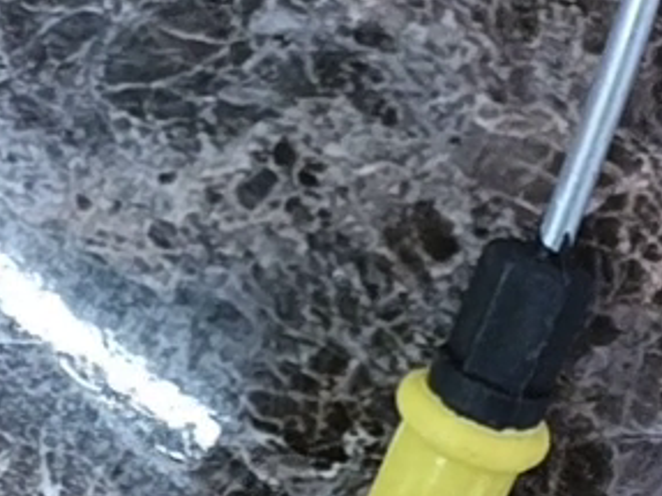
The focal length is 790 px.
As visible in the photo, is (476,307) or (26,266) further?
(26,266)

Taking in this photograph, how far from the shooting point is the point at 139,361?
0.11 m

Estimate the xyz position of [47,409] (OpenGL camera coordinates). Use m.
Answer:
(-0.042, -0.024, -0.110)

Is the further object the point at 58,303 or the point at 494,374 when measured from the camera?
the point at 58,303

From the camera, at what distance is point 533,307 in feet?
0.27

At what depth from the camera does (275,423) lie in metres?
0.10

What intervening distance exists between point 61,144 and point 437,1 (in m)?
0.05

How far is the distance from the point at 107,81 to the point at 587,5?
0.200 feet

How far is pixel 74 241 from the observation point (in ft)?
0.34

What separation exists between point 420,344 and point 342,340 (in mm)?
10

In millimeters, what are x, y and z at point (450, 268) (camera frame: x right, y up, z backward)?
(15, -3, -97)

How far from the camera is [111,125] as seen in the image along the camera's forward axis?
0.10 meters

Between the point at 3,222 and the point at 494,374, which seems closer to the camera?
the point at 494,374

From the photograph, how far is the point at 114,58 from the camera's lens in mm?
98

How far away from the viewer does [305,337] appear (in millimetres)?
102

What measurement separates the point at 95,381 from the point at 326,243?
0.04m

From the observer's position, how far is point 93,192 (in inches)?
4.03

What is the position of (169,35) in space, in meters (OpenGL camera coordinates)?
(-0.020, 0.027, -0.097)

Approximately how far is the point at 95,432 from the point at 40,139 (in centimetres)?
4.3

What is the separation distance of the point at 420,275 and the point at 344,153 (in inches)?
0.70

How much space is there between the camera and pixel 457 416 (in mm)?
84
